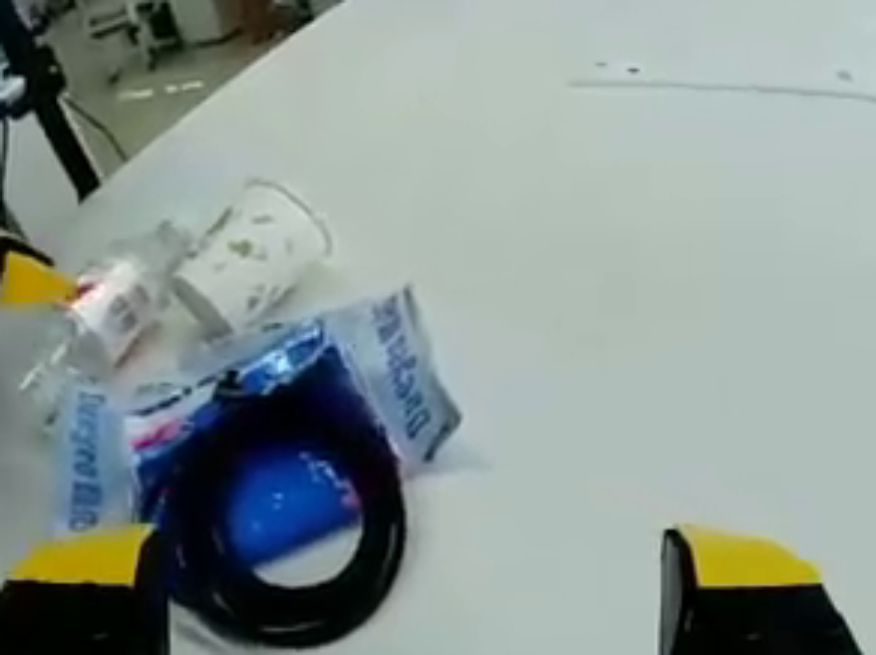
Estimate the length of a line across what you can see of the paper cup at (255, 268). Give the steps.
Real size ≈ 5.7 cm
Endpoints: (214, 227), (284, 297)
Apparent size = √((284 − 214)² + (297 − 227)²) = 99 px
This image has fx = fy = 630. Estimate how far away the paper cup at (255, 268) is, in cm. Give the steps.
Distance = focal length × real size ÷ apparent size = 630 × 5.7 ÷ 99 = 36.3 cm
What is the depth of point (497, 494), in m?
0.245
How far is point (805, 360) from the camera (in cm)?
24.6
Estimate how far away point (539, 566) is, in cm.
21.3
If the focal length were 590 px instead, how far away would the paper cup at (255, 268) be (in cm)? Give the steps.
Distance = focal length × real size ÷ apparent size = 590 × 5.7 ÷ 99 = 34.0 cm
